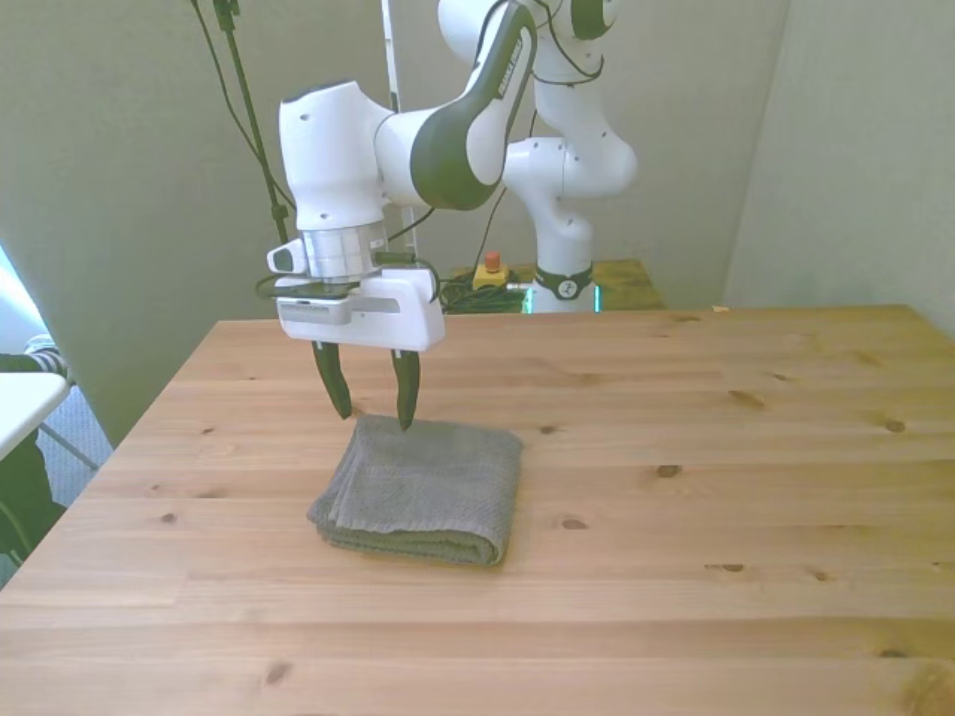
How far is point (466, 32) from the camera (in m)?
0.65
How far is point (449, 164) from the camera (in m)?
0.54
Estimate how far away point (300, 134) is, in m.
0.53
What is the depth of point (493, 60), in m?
0.58
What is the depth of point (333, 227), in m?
0.55
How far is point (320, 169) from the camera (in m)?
0.53
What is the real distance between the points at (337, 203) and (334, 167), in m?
0.03
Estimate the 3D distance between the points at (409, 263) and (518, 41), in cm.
26.5
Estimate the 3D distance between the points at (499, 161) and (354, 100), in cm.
14.5
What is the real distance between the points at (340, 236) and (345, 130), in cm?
9.5
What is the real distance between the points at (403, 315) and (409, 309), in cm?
1.1
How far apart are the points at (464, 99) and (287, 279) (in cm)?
25.7
